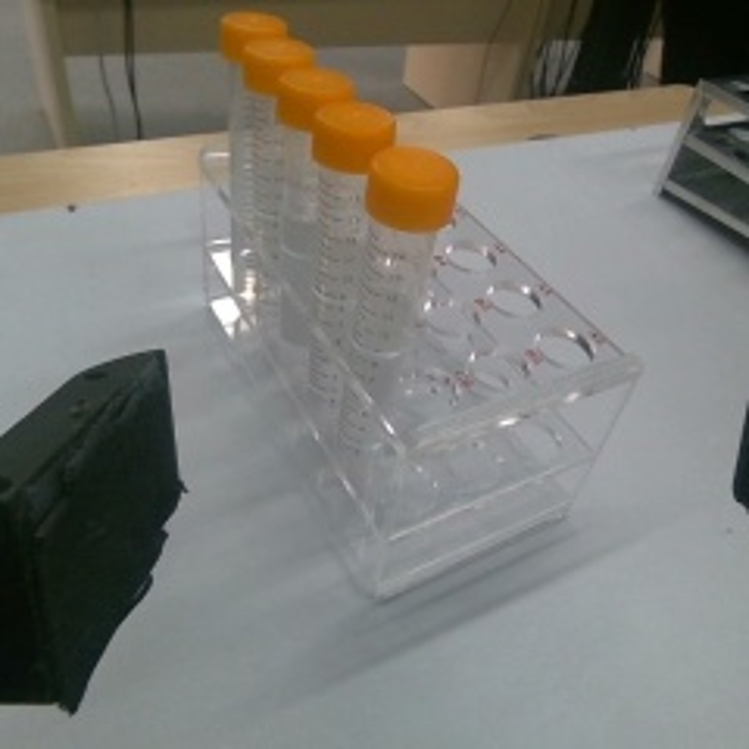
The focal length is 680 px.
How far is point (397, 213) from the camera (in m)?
0.151
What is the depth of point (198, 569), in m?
0.205
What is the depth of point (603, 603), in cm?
21.5
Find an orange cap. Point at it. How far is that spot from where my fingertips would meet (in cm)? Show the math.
Where the fingertips would meet: pixel (448, 412), depth ≈ 11.2 cm
Orange cap: pixel (413, 191), depth ≈ 14.8 cm
Ahead = object depth - fingertip depth = 14.8 - 11.2 = 3.6 cm
Right of the fingertips ≈ -0.4 cm
Down from the fingertips ≈ -4.6 cm
Straight-line distance = √(ahead² + right² + down²) = √(3.6² + (-0.4)² + (-4.6)²) = 5.9 cm
